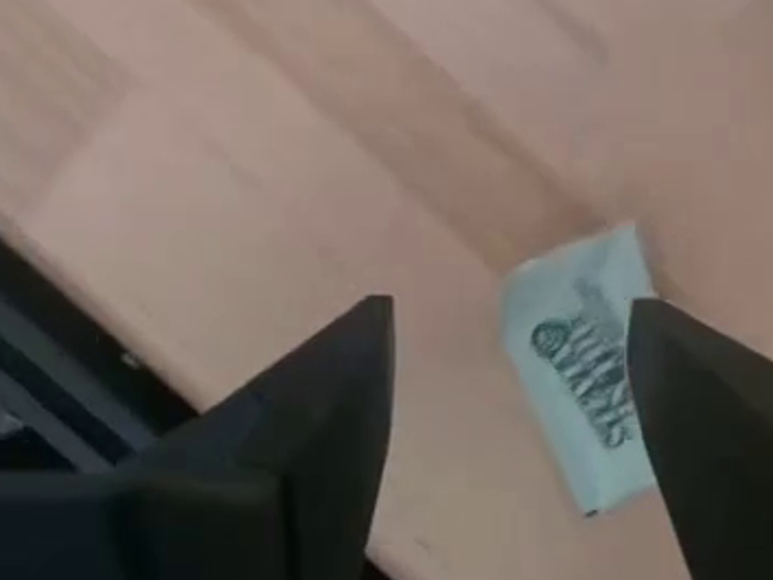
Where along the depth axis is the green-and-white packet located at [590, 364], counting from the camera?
Roughly 16.4 centimetres
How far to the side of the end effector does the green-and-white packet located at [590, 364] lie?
Right by 2.2 centimetres
